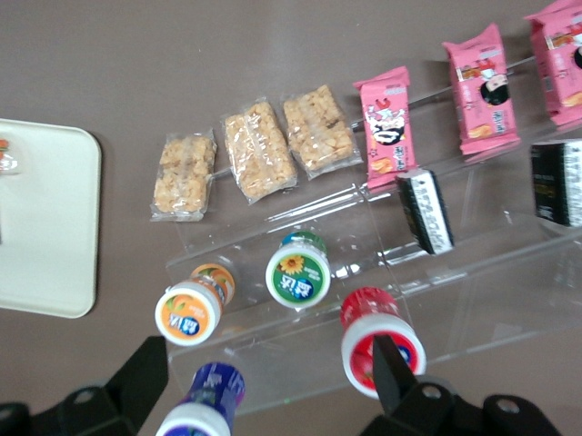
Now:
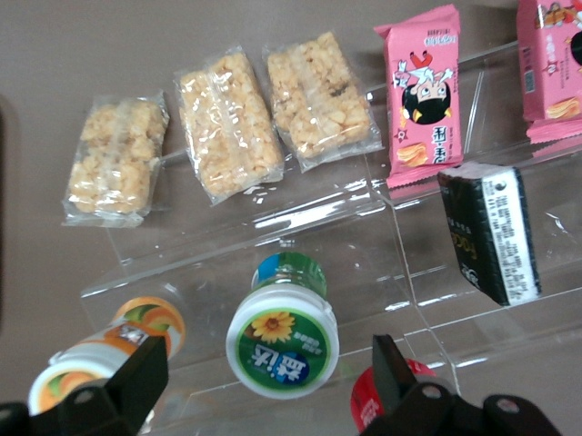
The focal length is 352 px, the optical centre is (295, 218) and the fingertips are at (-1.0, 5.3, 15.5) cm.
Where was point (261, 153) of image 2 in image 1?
[281, 168]
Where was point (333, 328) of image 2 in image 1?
[326, 264]
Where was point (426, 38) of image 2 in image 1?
[386, 90]
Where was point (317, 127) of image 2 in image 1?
[318, 150]
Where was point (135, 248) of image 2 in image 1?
[195, 237]
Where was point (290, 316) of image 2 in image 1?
[301, 258]
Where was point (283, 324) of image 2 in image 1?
[297, 262]
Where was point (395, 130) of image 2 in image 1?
[368, 149]
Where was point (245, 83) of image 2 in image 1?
[269, 122]
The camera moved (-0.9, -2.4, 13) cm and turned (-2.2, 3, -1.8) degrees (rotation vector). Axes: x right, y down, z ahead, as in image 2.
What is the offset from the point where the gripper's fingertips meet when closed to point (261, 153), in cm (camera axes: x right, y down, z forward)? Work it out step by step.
Same point in image 1: (281, 168)
Lens distortion: small
Without the rotation = (281, 168) rotated by (2.2, -3, 1.8) degrees = (264, 153)
Shift in x = 264 − 261 = 3 px, too small to triangulate
Depth ≈ 26.5 cm
Right of the camera = (x − centre x) × depth ÷ focal length = (261 − 295) × 26.5 ÷ 352 = -2.6 cm
Down from the camera = (y − centre y) × depth ÷ focal length = (153 − 218) × 26.5 ÷ 352 = -4.9 cm
From the fingertips = (right, down, depth) − fingertips = (-2.6, -4.9, 26.5) − (-1.0, 5.3, 15.5) = (-1.6, -10.2, 11.0) cm
Between the fingers? no
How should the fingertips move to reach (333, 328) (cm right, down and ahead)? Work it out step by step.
Same point in image 1: (326, 264)
Lens distortion: small
Without the rotation = (326, 264) rotated by (2.2, -3, 1.8) degrees = (306, 251)
Shift in y = 251 − 328 = -77 px
Pixels from centre = 251 − 218 = 33 px
Depth = (focal length × move down − pixels from centre × move ahead) ÷ shift = (352 × (-2.4) − 33 × 13) ÷ (-77) = (-844.8 − 429) ÷ (-77) = -1273.8 ÷ (-77) = 16.5 cm
Right of the camera = (x − centre x) × depth ÷ focal length = (333 − 295) × 16.5 ÷ 352 = 1.8 cm
Down from the camera = (y − centre y) × depth ÷ focal length = (328 − 218) × 16.5 ÷ 352 = 5.2 cm
From the fingertips = (right, down, depth) − fingertips = (1.8, 5.2, 16.5) − (-1.0, 5.3, 15.5) = (2.8, -0.1, 1.0) cm
Between the fingers? maybe
